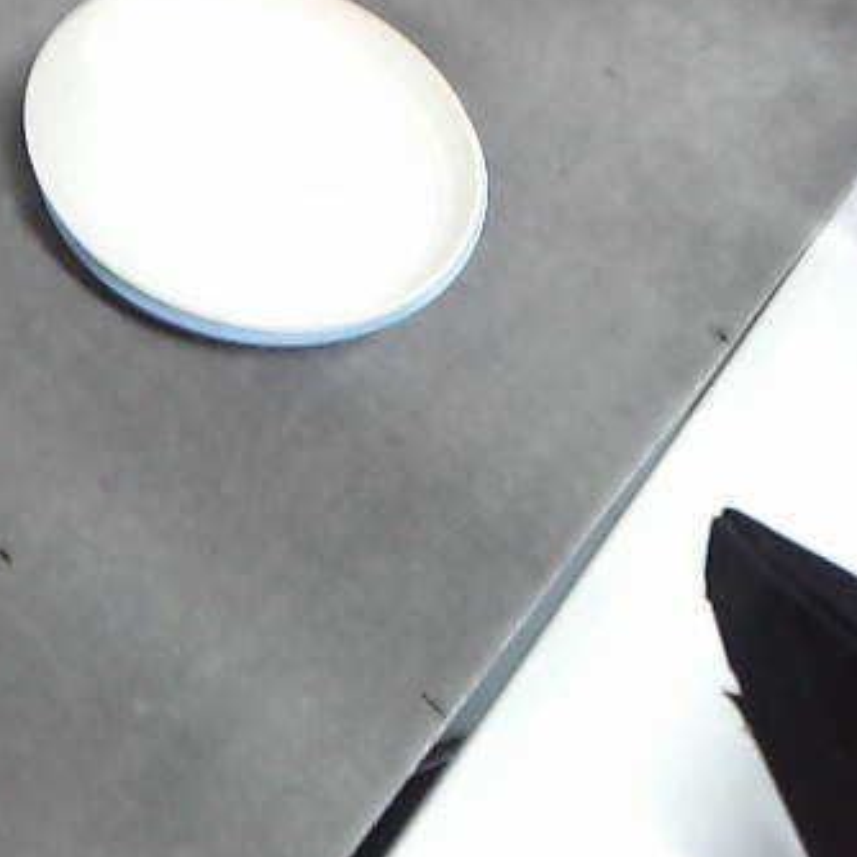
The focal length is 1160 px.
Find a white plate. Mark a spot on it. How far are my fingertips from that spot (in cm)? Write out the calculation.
Where the fingertips would meet: at (290, 547), depth ≈ 12.3 cm
White plate: at (257, 152), depth ≈ 52.8 cm
Forward = object depth − fingertip depth = 52.8 − 12.3 = 40.5 cm
Right of the fingertips ≈ -1.2 cm
Down from the fingertips ≈ -8.2 cm
Total distance = √(forward² + right² + down²) = √(40.5² + (-1.2)² + (-8.2)²) = 41.3 cm
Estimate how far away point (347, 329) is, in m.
0.472
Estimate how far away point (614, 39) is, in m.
0.626
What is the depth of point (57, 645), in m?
0.399
